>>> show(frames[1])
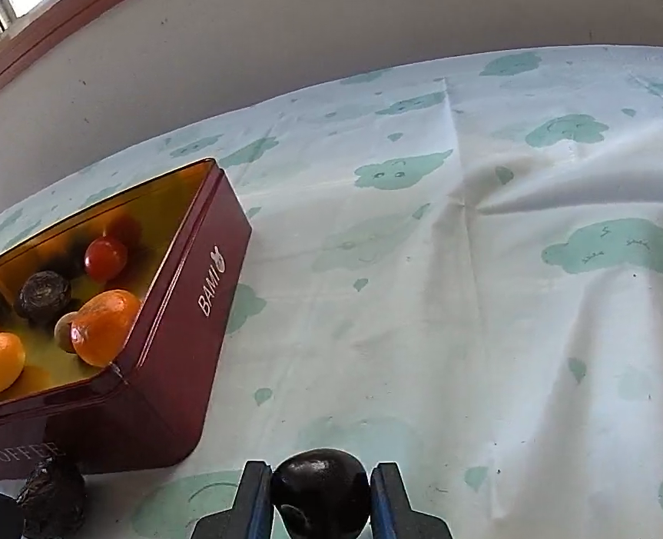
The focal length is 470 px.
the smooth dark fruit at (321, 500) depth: 10.2 cm
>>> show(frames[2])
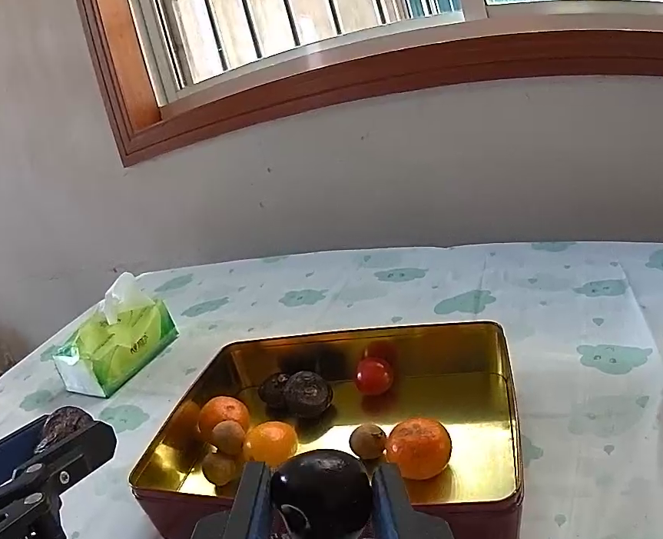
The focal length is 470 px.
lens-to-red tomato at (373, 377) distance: 36.3 cm
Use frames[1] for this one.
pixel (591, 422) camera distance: 12.1 cm
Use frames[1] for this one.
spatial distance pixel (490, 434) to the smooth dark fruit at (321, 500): 6.1 cm
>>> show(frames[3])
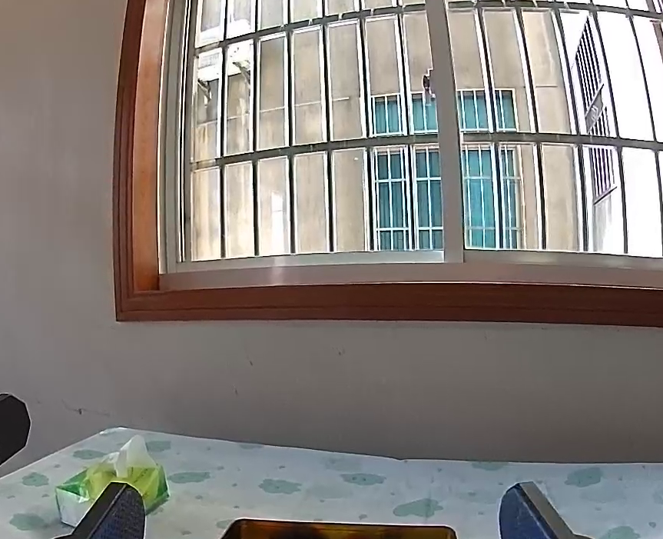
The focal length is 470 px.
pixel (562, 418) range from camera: 75.1 cm
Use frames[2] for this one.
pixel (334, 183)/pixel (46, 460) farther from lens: pixel (334, 183)
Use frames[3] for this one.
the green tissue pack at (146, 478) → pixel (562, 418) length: 69.9 cm
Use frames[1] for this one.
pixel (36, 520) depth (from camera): 13.1 cm
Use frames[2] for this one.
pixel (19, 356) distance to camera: 172.2 cm
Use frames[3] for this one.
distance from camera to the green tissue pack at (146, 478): 55.3 cm
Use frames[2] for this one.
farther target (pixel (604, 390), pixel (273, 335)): pixel (273, 335)
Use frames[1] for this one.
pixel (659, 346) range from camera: 13.0 cm
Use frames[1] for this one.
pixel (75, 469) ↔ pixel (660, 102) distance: 44.4 cm
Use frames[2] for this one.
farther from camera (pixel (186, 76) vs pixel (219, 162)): pixel (186, 76)
